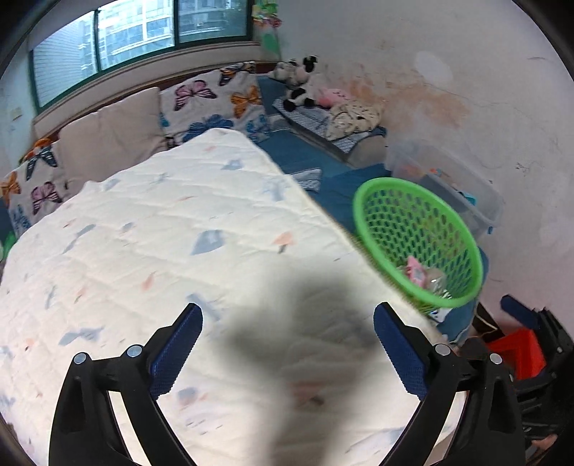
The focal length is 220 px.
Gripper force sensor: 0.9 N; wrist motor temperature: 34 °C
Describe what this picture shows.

A robot gripper's black fingers are in front of a bed with a white patterned sheet, with butterfly-print pillows by a window, some stuffed toys at the far end and a green basket on the right.

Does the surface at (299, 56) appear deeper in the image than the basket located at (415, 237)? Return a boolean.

True

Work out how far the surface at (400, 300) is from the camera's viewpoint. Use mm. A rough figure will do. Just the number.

229

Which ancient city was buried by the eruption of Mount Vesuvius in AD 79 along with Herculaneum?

Pompeii

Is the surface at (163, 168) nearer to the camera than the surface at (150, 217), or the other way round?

surface at (150, 217)

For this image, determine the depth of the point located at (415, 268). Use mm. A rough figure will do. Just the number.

399

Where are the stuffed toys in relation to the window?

The stuffed toys are to the right of the window, near the wall at the far end of the bed.

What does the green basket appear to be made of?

Plastic

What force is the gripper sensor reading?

The gripper force sensor reads 0.9 N.

